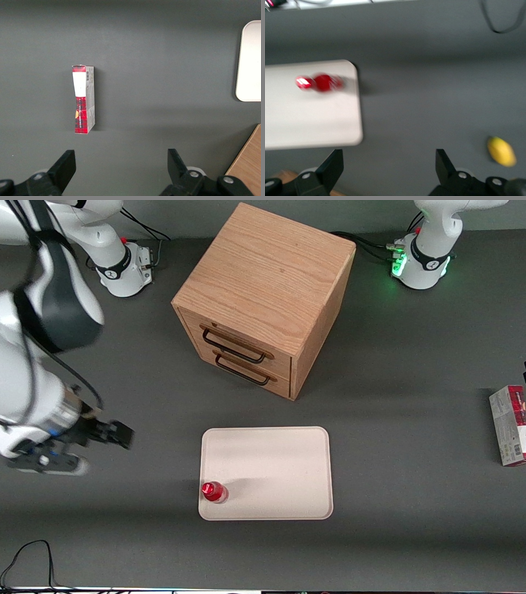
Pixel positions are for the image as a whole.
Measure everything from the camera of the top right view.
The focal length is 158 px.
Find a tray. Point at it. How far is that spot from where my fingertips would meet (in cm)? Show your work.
Where the fingertips would meet: at (387, 152), depth ~ 15.5 cm
Tray: at (318, 122), depth ~ 50.9 cm
Forward = object depth - fingertip depth = 50.9 - 15.5 = 35.4 cm
Right of the fingertips ~ -24.8 cm
Down from the fingertips ~ 2.5 cm
Straight-line distance = sqrt(forward**2 + right**2 + down**2) = sqrt(35.4**2 + (-24.8)**2 + 2.5**2) = 43.3 cm
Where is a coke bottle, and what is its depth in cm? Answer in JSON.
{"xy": [322, 82], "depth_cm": 33.7}
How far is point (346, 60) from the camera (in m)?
0.494
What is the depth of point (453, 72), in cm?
49.1
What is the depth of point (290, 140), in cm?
51.4
